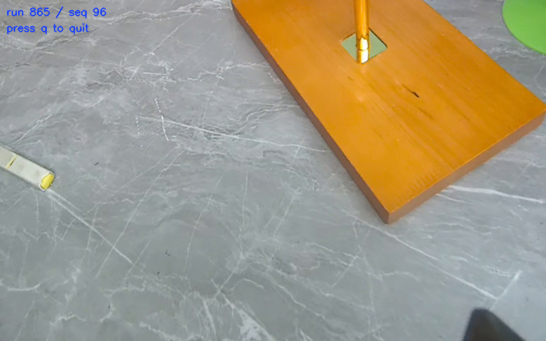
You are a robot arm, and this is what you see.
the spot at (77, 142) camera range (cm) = 37.6
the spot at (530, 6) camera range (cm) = 36.2
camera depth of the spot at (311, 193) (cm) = 33.0
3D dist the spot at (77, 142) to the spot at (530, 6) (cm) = 36.6
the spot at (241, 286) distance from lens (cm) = 31.2
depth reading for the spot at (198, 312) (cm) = 30.9
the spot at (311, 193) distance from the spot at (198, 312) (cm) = 9.9
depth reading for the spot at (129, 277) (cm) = 32.5
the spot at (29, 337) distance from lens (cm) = 31.7
